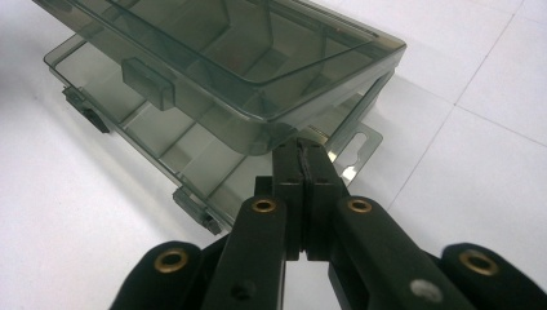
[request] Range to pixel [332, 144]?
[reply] The z-distance from the camera to pixel [332, 144] is 13.3cm.
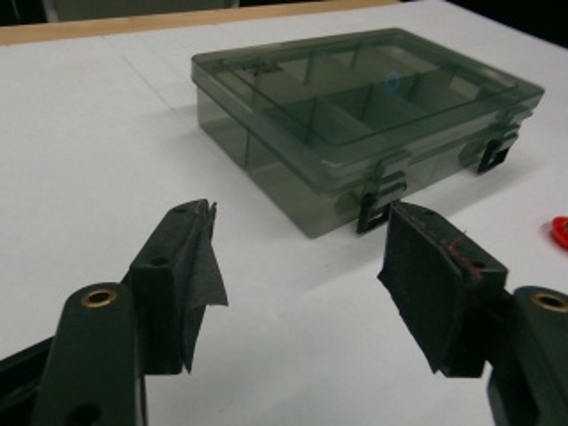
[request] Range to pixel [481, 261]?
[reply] The z-distance from the camera to pixel [481, 261] is 7.4cm.
